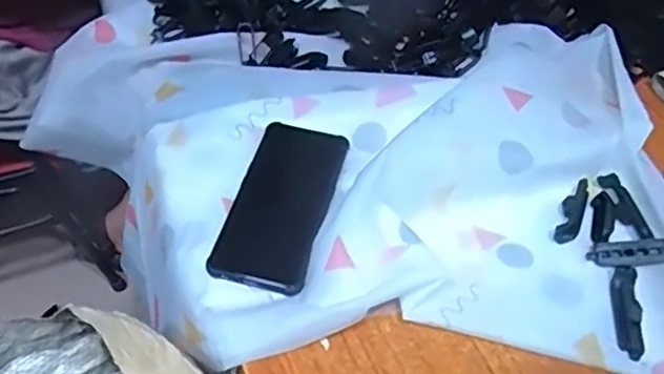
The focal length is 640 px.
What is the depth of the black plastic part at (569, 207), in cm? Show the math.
Edge pixels: (581, 179), (564, 243)
True span across the view: about 5.6 cm
Apparent span = sqrt((581 - 564)^2 + (243 - 179)^2) = 66 px
Depth = focal length * true span / apparent span = 640 * 5.6 / 66 = 54.3 cm
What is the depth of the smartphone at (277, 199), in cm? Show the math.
Edge pixels: (302, 128), (251, 286)
True span across the view: about 13.7 cm
Apparent span = sqrt((302 - 251)^2 + (286 - 128)^2) = 166 px
Depth = focal length * true span / apparent span = 640 * 13.7 / 166 = 52.8 cm
